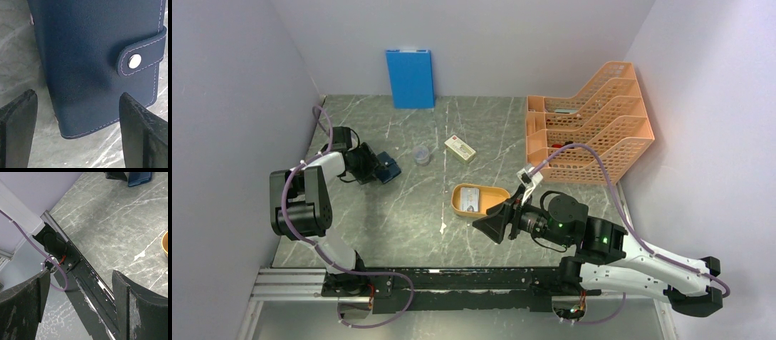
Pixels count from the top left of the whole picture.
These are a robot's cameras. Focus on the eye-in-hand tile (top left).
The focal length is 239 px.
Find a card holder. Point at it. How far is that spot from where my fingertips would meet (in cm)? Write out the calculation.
Where the fingertips would meet: pixel (78, 95), depth ≈ 14.9 cm
Card holder: pixel (97, 43), depth ≈ 13.0 cm
Forward = object depth - fingertip depth = 13.0 - 14.9 = -1.9 cm
Right of the fingertips ≈ 1.1 cm
Down from the fingertips ≈ -3.0 cm
Straight-line distance = √(forward² + right² + down²) = √((-1.9)² + 1.1² + (-3.0)²) = 3.7 cm
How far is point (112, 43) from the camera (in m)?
0.13
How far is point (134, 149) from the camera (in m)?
0.10
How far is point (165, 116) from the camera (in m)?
0.24
